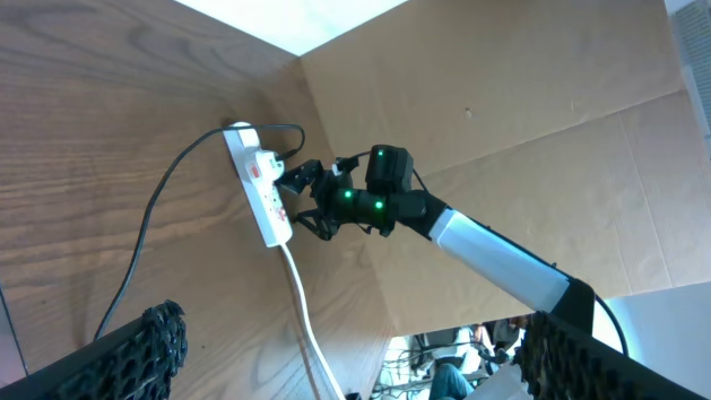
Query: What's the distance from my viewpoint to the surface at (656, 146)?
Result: The range from the camera to the surface at (656, 146) is 29.9 inches.
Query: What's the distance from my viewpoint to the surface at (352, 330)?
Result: The range from the camera to the surface at (352, 330) is 31.4 inches.
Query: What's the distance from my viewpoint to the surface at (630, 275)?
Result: The range from the camera to the surface at (630, 275) is 31.7 inches.
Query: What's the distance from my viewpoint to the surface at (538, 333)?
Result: The range from the camera to the surface at (538, 333) is 3.6 inches.
